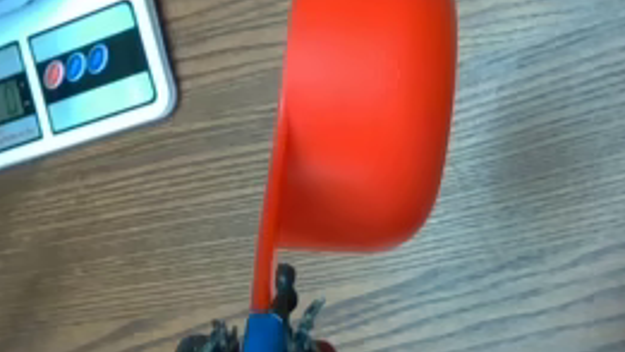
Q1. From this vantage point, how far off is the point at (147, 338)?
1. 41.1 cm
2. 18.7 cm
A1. 1

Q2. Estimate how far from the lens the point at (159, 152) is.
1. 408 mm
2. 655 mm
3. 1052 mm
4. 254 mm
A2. 1

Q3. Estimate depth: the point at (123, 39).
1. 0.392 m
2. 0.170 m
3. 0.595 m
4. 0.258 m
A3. 1

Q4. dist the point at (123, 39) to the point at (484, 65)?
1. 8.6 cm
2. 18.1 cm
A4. 2

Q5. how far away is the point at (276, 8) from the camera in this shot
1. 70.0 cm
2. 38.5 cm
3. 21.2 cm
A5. 2

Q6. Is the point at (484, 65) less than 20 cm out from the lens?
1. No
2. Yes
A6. 1

